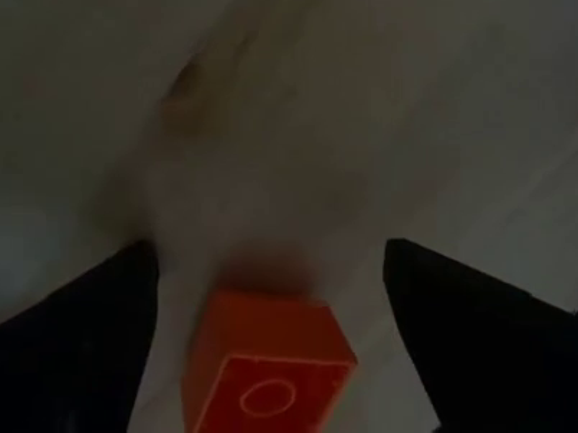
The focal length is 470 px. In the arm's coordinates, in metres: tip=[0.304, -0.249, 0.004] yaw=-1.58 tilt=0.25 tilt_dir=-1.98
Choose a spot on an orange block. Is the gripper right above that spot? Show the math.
Orange block: at (266, 364)
Going straight down, the gripper lands at: (270, 248)
Error right in the image ≈ -0.005 m
Error up in the image ≈ -0.020 m
Image right, in the arm's axes = (cos(yaw), sin(yaw)) = (cos(-1.58), sin(-1.58)) = (-0.009, -1.000)
Image up, in the arm's axes = (-sin(yaw), cos(yaw)) = (1.000, -0.009)
Move = error right × image right + error up × image up = -0.005 × (-0.009, -1.000) + (-0.020) × (1.000, -0.009) = (-0.020, 0.005) m
New position = tip + move = (0.304, -0.249) + (-0.020, 0.005) = (0.284, -0.244) m
Length of the move = √((-0.020)² + 0.005²) = 0.021 m
Lined up (within 0.02 m)? 0.021 ≥ 0.02, so no
